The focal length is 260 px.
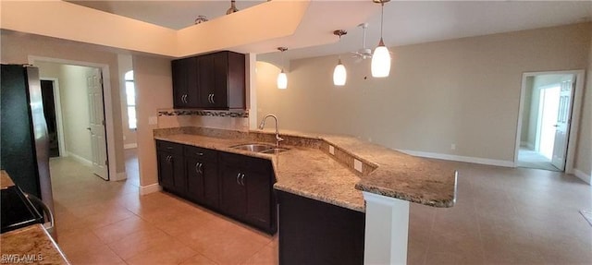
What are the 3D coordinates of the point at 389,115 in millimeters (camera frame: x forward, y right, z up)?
(6801, 2471, 438)

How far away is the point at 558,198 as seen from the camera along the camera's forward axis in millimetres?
3672

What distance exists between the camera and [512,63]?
5.30 m

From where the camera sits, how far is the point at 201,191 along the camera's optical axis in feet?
10.9

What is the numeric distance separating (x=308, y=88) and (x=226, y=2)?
4.81m

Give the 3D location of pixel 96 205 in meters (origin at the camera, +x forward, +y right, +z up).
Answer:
(3.48, -2.68, -0.98)

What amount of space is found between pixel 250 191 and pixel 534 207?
3637mm

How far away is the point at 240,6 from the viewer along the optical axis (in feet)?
11.7

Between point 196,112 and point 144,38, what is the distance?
4.49ft

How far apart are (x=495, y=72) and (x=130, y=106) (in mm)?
9662

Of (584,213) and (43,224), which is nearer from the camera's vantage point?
(43,224)

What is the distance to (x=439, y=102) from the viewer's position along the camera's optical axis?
611 centimetres

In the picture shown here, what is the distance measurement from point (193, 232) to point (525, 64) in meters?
6.66

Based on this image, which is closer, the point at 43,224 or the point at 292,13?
the point at 43,224

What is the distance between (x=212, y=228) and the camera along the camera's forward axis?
112 inches

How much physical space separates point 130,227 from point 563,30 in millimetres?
7689

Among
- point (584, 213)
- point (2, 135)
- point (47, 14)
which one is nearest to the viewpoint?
point (2, 135)

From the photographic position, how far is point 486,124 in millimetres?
5664

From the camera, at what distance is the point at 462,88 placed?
5820 millimetres

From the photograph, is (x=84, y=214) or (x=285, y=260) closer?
(x=285, y=260)

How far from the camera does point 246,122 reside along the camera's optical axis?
144 inches

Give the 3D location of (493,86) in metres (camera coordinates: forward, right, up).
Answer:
(5.52, 4.22, 0.99)

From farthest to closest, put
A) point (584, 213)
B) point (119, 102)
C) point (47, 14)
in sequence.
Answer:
point (119, 102), point (584, 213), point (47, 14)
